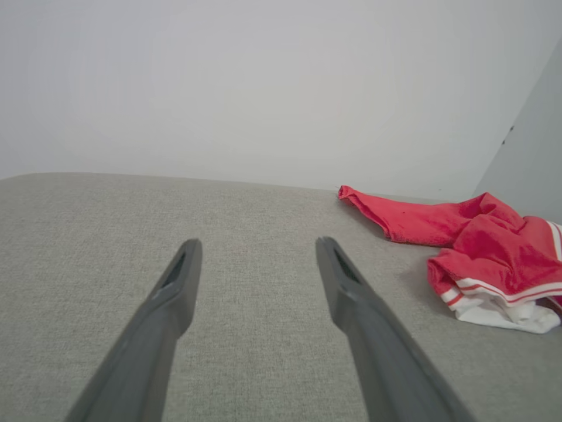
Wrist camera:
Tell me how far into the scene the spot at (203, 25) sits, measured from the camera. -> 0.449 metres, roughly.
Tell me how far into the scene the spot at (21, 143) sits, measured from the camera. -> 0.468 metres, roughly.
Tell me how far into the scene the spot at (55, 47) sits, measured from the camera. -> 0.411 metres, roughly.
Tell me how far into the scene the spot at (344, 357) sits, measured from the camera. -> 0.225 metres, roughly.
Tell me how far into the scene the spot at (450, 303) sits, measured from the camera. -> 0.266 metres, roughly.
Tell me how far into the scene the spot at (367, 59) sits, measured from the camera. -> 0.546 metres, roughly.
